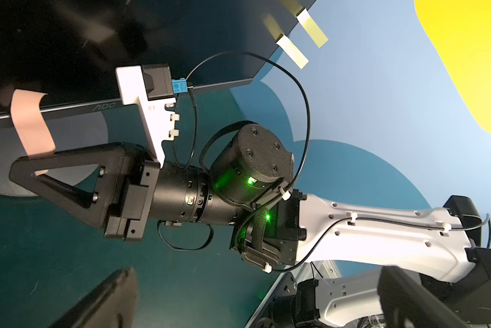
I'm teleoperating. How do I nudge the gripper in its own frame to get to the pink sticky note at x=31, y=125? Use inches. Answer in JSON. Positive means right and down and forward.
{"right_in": -7.1, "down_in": 0.0, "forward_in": 4.6}
